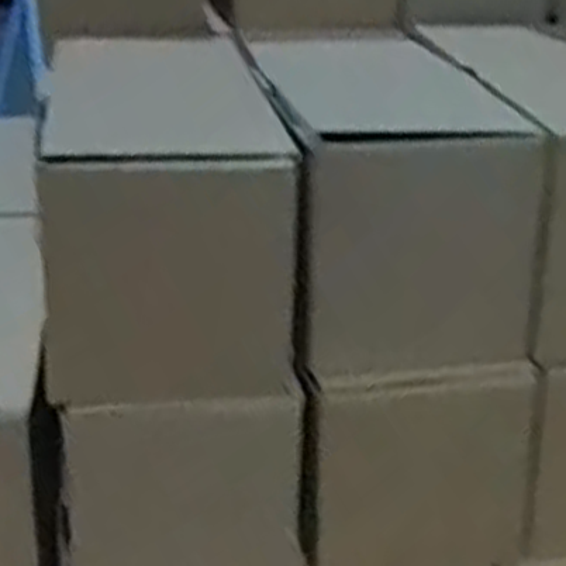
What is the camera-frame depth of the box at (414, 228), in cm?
50.1
